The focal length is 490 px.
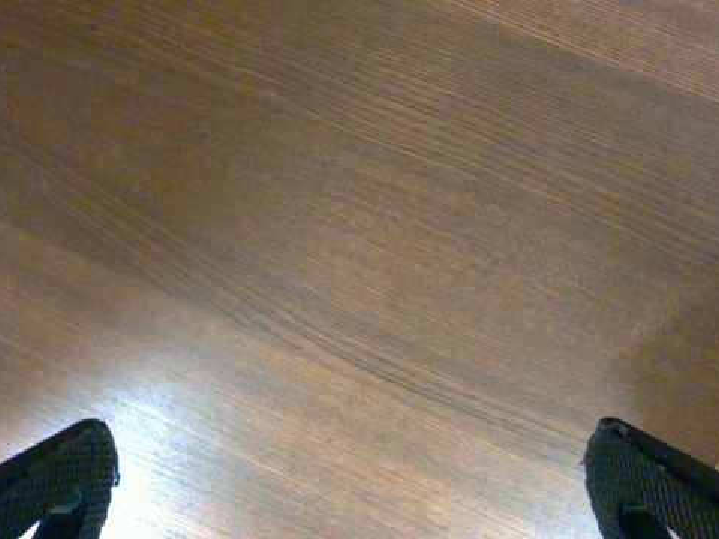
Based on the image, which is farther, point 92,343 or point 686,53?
point 92,343

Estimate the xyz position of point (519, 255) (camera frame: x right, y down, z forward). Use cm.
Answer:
(11.5, -1.0, 35.0)

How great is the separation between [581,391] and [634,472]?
0.299m

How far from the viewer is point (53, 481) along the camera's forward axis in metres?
0.076

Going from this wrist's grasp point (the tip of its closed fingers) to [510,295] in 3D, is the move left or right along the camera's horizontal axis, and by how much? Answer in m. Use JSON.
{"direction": "right", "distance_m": 0.110}

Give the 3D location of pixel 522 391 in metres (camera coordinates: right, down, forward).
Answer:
(0.119, 0.090, 0.356)

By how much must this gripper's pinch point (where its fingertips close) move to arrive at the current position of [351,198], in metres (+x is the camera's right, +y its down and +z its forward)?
(-0.005, -0.087, 0.270)

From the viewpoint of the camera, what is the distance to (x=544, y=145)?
1.125ft

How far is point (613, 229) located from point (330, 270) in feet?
0.671

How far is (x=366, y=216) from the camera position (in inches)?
14.35

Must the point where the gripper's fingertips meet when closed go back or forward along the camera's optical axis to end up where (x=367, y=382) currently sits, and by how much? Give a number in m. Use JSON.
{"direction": "forward", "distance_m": 0.278}

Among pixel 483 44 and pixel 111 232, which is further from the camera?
pixel 111 232

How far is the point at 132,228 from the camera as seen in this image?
1.287 feet

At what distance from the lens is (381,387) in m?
0.371

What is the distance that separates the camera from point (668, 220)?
13.16 inches

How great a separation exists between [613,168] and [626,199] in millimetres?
24

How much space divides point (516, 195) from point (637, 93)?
0.346ft

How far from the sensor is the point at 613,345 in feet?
1.132

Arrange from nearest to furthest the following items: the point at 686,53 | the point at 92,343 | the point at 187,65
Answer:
the point at 686,53 < the point at 187,65 < the point at 92,343

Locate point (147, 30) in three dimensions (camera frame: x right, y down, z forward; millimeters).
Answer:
(-167, -188, 380)

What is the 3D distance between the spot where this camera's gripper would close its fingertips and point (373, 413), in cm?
28.9

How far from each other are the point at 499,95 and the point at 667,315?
194 mm

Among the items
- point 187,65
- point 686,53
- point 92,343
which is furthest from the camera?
point 92,343

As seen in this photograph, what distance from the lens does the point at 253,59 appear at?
36.9 centimetres

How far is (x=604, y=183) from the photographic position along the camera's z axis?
339mm

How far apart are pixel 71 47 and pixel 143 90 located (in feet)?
0.239
